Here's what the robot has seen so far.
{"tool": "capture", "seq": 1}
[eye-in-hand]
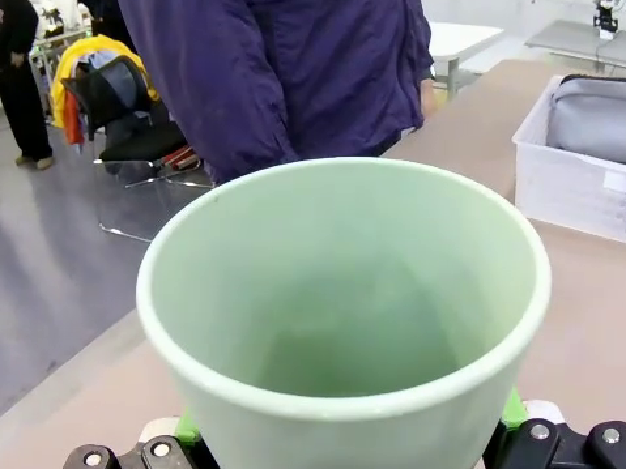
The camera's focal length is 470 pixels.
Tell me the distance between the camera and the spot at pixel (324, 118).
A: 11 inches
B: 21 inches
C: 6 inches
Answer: B
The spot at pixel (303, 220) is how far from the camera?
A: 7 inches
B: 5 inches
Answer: B
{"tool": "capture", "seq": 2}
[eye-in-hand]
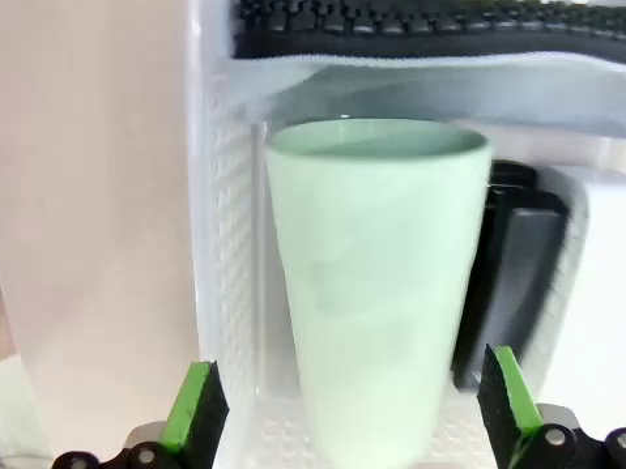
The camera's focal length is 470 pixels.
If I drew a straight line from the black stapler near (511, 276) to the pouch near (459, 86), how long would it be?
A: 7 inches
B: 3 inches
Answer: B
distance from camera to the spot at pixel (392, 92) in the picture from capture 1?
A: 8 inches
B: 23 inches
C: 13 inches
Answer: B
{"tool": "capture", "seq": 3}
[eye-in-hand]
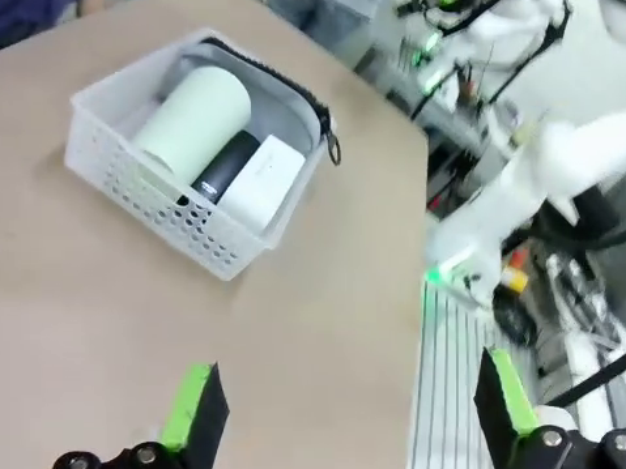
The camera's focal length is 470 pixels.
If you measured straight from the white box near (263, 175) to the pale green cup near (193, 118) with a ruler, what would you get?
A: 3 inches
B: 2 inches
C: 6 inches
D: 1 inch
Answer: A
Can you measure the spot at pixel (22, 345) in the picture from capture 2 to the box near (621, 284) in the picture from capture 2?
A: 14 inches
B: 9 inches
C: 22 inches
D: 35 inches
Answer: A
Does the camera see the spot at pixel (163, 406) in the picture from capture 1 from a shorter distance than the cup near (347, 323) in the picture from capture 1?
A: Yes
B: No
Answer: B
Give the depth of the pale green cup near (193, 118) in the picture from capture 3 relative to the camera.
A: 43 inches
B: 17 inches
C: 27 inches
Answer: B
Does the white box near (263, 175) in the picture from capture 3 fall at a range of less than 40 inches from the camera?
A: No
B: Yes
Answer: B
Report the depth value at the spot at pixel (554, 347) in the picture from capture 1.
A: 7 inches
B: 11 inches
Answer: B
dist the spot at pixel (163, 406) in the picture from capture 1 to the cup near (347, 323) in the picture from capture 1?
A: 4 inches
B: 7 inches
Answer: B
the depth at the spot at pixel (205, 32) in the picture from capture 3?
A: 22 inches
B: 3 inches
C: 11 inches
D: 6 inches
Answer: A
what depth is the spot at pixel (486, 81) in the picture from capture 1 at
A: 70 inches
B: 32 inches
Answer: B
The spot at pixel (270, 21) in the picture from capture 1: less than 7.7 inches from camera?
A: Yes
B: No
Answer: B
